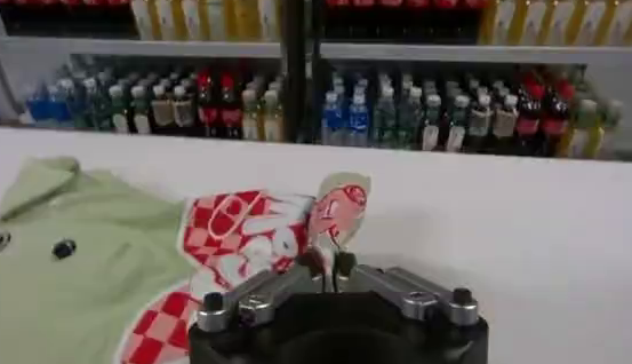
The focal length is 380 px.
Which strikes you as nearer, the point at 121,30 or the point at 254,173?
the point at 254,173

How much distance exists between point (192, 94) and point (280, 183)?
940 mm

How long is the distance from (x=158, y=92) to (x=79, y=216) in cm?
100.3

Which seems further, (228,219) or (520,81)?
(520,81)

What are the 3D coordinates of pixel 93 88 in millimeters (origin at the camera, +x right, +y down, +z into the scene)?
(-702, -293, 1183)

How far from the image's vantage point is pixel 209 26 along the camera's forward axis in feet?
3.472

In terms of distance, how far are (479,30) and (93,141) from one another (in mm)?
982

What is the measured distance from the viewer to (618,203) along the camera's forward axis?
0.330 metres

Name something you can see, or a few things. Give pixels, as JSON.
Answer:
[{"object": "clothes", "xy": [73, 283]}]

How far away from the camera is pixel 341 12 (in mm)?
1014

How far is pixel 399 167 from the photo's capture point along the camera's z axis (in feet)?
1.232

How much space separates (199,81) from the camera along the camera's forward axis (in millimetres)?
1160

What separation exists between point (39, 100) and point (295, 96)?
2.815ft

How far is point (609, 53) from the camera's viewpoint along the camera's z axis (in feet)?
3.154

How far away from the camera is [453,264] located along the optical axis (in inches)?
10.62

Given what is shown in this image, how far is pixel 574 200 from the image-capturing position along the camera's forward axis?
333mm

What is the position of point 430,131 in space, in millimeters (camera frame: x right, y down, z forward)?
(341, -152, 1129)
